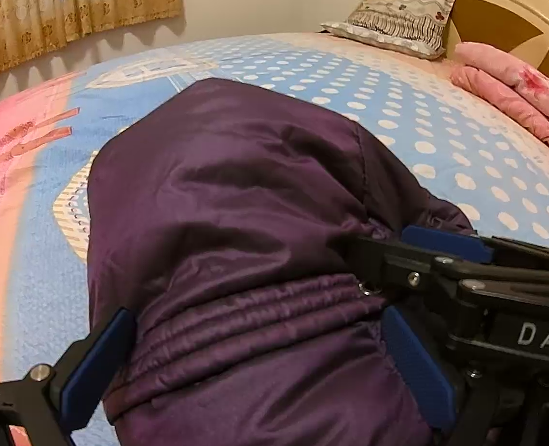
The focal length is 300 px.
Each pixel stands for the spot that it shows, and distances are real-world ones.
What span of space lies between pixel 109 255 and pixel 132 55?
106.5 cm

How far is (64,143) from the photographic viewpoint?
0.34 m

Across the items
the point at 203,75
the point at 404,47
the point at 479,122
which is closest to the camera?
the point at 479,122

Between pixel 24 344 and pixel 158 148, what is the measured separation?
16.0 centimetres

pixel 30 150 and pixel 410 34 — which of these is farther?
pixel 410 34

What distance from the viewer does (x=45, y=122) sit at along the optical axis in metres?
0.41

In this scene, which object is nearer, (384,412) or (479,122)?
(384,412)

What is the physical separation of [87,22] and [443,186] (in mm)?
1831

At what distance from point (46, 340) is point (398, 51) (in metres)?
1.28

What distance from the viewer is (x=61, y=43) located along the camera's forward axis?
111.8cm

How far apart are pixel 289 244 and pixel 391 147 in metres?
0.27

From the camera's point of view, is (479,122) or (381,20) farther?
(381,20)

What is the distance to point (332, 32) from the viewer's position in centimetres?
112.2

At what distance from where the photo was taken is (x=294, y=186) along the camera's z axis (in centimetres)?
13.9

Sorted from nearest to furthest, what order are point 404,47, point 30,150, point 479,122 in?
point 30,150, point 479,122, point 404,47

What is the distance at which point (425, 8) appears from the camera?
92.4 cm

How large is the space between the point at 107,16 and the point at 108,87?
1.21 m

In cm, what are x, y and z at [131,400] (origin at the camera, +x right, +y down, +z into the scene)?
(-5.0, 6.4, 8.3)

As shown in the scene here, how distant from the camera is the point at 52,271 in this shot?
0.18 m

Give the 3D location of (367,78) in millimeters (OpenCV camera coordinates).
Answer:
(208, -314, 573)

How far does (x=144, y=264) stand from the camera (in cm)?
10.9

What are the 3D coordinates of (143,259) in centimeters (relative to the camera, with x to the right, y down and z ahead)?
(-5.2, 1.4, 10.9)

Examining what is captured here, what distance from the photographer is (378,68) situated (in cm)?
67.4
